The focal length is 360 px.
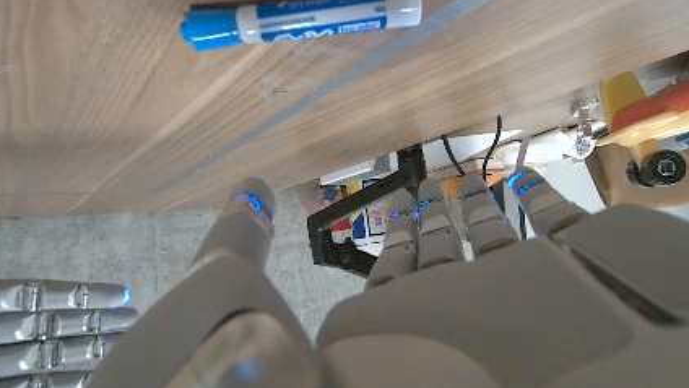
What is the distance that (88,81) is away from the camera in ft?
0.772

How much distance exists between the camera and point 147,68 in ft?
0.756

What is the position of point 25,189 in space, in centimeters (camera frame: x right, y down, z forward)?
(-41.8, -0.7, 48.5)

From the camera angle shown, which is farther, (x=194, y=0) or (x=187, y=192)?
(x=187, y=192)

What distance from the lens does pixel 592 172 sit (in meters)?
1.290

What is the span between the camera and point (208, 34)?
17.8cm

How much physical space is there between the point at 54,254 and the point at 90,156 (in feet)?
1.468

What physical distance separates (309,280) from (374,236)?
0.252m

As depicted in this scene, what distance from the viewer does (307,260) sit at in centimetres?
111.3

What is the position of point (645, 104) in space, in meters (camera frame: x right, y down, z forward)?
(0.361, -0.099, 0.416)

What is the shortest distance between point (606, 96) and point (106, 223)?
0.907m

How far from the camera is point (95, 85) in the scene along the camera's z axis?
0.788ft

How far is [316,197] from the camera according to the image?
1141 millimetres

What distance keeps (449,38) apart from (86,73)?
9.24 inches

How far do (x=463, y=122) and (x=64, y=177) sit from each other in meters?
0.507

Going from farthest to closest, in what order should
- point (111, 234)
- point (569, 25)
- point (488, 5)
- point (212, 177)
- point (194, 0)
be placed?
point (111, 234), point (212, 177), point (569, 25), point (488, 5), point (194, 0)

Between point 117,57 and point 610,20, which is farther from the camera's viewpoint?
point 610,20

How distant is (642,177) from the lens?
43.2cm

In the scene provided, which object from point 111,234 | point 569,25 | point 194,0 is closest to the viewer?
point 194,0

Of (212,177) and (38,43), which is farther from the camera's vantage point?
(212,177)

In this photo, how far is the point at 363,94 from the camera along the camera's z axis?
1.045 ft

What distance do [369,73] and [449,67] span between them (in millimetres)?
68

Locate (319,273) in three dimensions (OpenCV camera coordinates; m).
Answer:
(-0.077, 0.227, 1.145)
